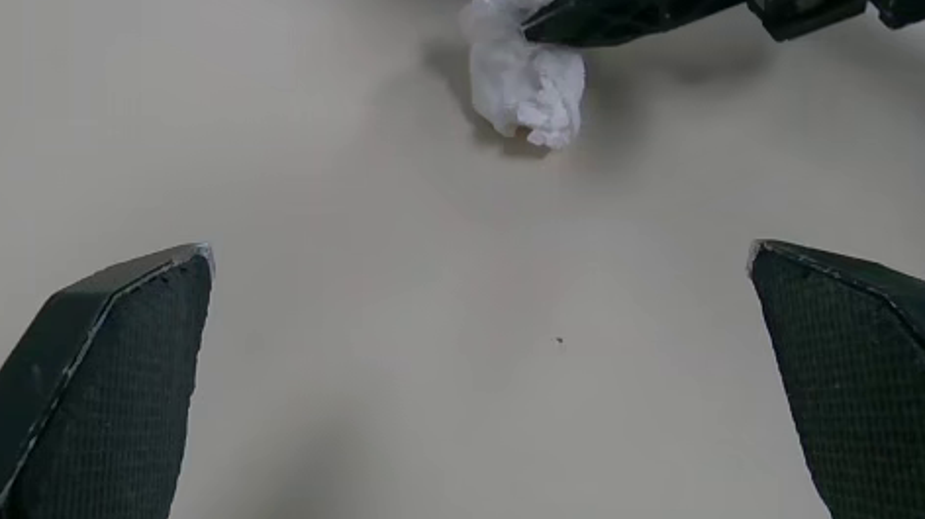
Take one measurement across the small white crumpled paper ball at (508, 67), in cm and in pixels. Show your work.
Real span: about 3.5 cm
Edge pixels: (469, 73), (583, 58)
Span in the image = sqrt((583 - 469)^2 + (73 - 58)^2) = 115 px
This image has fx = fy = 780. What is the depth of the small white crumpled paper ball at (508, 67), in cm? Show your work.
Depth = focal length * real span / span in the image = 780 * 3.5 / 115 = 23.7 cm
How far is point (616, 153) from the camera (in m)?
0.232
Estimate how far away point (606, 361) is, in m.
0.187
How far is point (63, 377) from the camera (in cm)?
6.5
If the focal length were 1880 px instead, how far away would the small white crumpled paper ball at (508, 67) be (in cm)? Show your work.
Depth = focal length * real span / span in the image = 1880 * 3.5 / 115 = 57.2 cm
